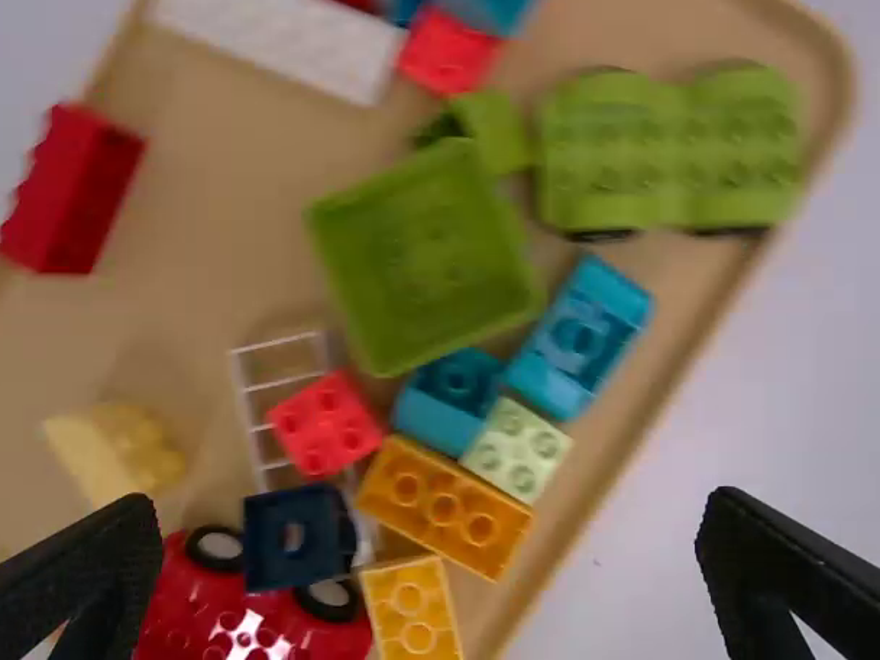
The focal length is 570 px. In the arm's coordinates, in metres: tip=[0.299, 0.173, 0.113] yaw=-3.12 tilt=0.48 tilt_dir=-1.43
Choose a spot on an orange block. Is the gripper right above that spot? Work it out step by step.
Orange block: pixel (445, 507)
Going straight down, the gripper lands at: (449, 415)
Gap right in the picture ≈ -0.002 m
Gap up in the picture ≈ -0.037 m
Picture right, in the arm's axes = (cos(yaw), sin(yaw)) = (cos(-3.12), sin(-3.12)) = (-1.000, -0.022)
Picture up, in the arm's axes = (-sin(yaw), cos(yaw)) = (0.022, -1.000)
Move = gap right * picture right + gap up * picture up = -0.002 * (-1.000, -0.022) + (-0.037) * (0.022, -1.000) = (0.001, 0.037) m
New position = tip + move = (0.299, 0.173) + (0.001, 0.037) = (0.300, 0.210) m
Distance to move = sqrt(0.001^2 + 0.037^2) = 0.037 m
Lined up (within 0.02 m)? 0.037 >= 0.02, so no
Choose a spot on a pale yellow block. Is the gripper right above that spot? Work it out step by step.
Pale yellow block: pixel (109, 453)
Going straight down, the gripper lands at: (449, 415)
Gap right in the picture ≈ -0.130 m
Gap up in the picture ≈ -0.015 m
Picture right, in the arm's axes = (cos(yaw), sin(yaw)) = (cos(-3.12), sin(-3.12)) = (-1.000, -0.022)
Picture up, in the arm's axes = (-sin(yaw), cos(yaw)) = (0.022, -1.000)
Move = gap right * picture right + gap up * picture up = -0.130 * (-1.000, -0.022) + (-0.015) * (0.022, -1.000) = (0.130, 0.018) m
New position = tip + move = (0.299, 0.173) + (0.130, 0.018) = (0.429, 0.191) m
Distance to move = sqrt(0.130^2 + 0.018^2) = 0.131 m
Lined up (within 0.02 m)? 0.131 >= 0.02, so no
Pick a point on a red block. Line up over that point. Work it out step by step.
Red block: pixel (71, 188)
Going straight down, the gripper lands at: (449, 415)
Gap right in the picture ≈ -0.141 m
Gap up in the picture ≈ 0.086 m
Picture right, in the arm's axes = (cos(yaw), sin(yaw)) = (cos(-3.12), sin(-3.12)) = (-1.000, -0.022)
Picture up, in the arm's axes = (-sin(yaw), cos(yaw)) = (0.022, -1.000)
Move = gap right * picture right + gap up * picture up = -0.141 * (-1.000, -0.022) + 0.086 * (0.022, -1.000) = (0.143, -0.083) m
New position = tip + move = (0.299, 0.173) + (0.143, -0.083) = (0.442, 0.090) m
Distance to move = sqrt(0.143^2 + (-0.083)^2) = 0.165 m
Lined up before the move (within 0.02 m)? 0.165 >= 0.02, so no
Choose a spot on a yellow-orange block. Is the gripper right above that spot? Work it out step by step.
Yellow-orange block: pixel (411, 611)
Going straight down, the gripper lands at: (449, 415)
Gap right in the picture ≈ -0.016 m
Gap up in the picture ≈ -0.080 m
Picture right, in the arm's axes = (cos(yaw), sin(yaw)) = (cos(-3.12), sin(-3.12)) = (-1.000, -0.022)
Picture up, in the arm's axes = (-sin(yaw), cos(yaw)) = (0.022, -1.000)
Move = gap right * picture right + gap up * picture up = -0.016 * (-1.000, -0.022) + (-0.080) * (0.022, -1.000) = (0.014, 0.080) m
New position = tip + move = (0.299, 0.173) + (0.014, 0.080) = (0.313, 0.253) m
Distance to move = sqrt(0.014^2 + 0.080^2) = 0.081 m
Lined up (within 0.02 m)? 0.081 >= 0.02, so no
